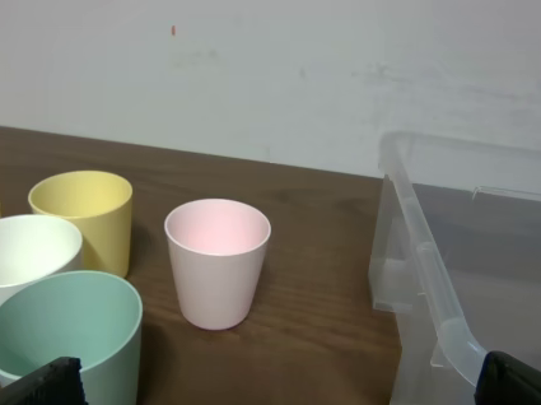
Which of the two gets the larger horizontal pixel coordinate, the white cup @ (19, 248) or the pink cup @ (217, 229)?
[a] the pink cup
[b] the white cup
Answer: a
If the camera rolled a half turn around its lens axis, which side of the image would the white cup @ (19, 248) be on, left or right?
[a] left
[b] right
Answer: b
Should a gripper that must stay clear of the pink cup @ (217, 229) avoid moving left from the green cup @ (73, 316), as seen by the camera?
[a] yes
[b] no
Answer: b
